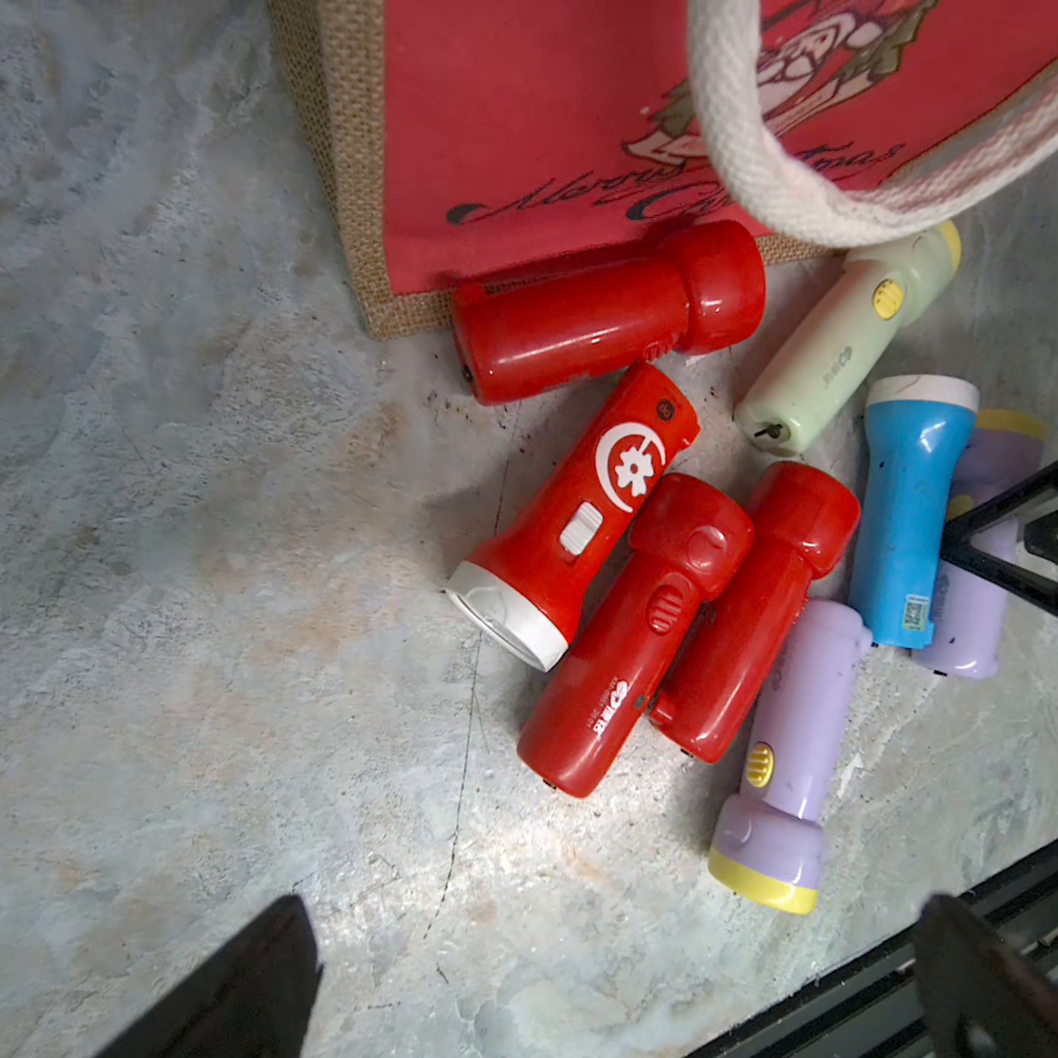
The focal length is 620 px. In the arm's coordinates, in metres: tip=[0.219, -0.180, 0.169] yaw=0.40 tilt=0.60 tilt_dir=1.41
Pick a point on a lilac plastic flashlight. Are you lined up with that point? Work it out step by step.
Lilac plastic flashlight: at (767, 847)
Where the gripper would land if lowered vertically: (472, 713)
Offset right in the picture ≈ 0.111 m
Offset up in the picture ≈ -0.051 m
Picture right, in the arm's axes = (cos(yaw), sin(yaw)) = (cos(0.40), sin(0.40)) = (0.921, 0.389)
Picture up, in the arm's axes = (-sin(yaw), cos(yaw)) = (-0.389, 0.921)
Move = offset right × picture right + offset up × picture up = 0.111 × (0.921, 0.389) + (-0.051) × (-0.389, 0.921) = (0.122, -0.004) m
Goal = tip + move = (0.219, -0.180) + (0.122, -0.004) = (0.341, -0.184) m
Length of the move = √(0.122² + (-0.004)²) = 0.122 m
Lined up (within 0.02 m)? 0.122 ≥ 0.02, so no
